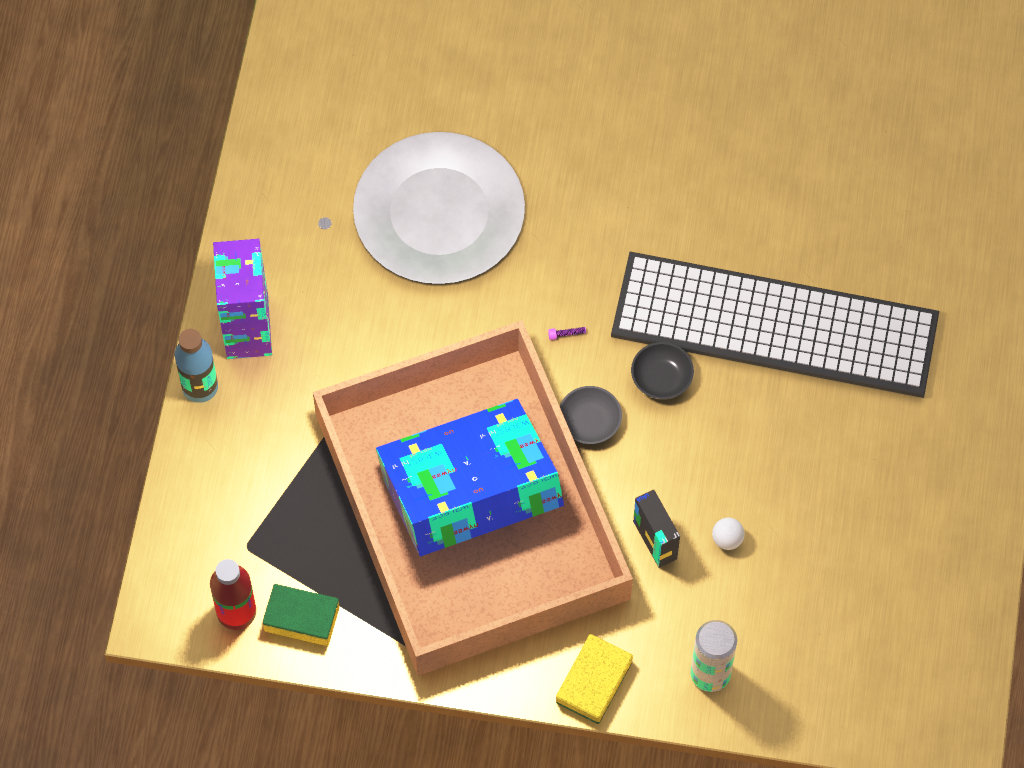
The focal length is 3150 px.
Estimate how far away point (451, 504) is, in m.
4.087
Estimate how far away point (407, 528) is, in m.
4.140
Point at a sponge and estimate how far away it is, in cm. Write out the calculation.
Pixel: (301, 614)
Edge pixels: (267, 606), (335, 622)
Apparent span = sqrt((335 - 267)**2 + (622 - 606)**2) = 70 px
True span ~ 9.1 cm
Depth = focal length * true span / apparent span = 3150 * 9.1 / 70 = 409.5 cm
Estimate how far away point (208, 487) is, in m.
4.227
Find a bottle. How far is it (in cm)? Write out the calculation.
Pixel: (233, 595)
Edge pixels: (213, 598), (252, 590)
Apparent span = sqrt((252 - 213)**2 + (598 - 590)**2) = 40 px
True span ~ 5.1 cm
Depth = focal length * true span / apparent span = 3150 * 5.1 / 40 = 401.6 cm
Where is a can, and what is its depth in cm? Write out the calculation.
Pixel: (713, 655)
Edge pixels: (693, 652), (733, 659)
Apparent span = sqrt((733 - 693)**2 + (659 - 652)**2) = 41 px
True span ~ 5.2 cm
Depth = focal length * true span / apparent span = 3150 * 5.2 / 41 = 399.5 cm
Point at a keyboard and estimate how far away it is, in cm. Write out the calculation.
Pixel: (776, 324)
Edge pixels: (620, 294), (931, 354)
Apparent span = sqrt((931 - 620)**2 + (354 - 294)**2) = 317 px
True span ~ 43.1 cm
Depth = focal length * true span / apparent span = 3150 * 43.1 / 317 = 428.3 cm
